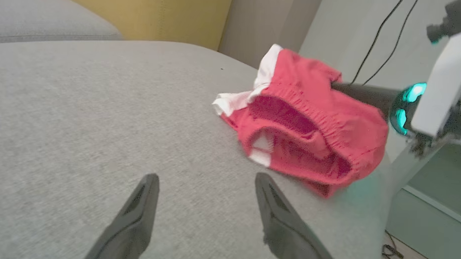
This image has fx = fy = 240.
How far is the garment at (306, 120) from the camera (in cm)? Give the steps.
Actual span ≈ 9.9 cm
Endpoints: (264, 165), (335, 90)
Apparent span = √((335 − 264)² + (165 − 90)²) = 103 px
Depth = focal length × actual span ÷ apparent span = 240 × 9.9 ÷ 103 = 23.1 cm
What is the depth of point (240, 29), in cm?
78.8
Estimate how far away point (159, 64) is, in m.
0.355
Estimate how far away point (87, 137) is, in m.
0.179
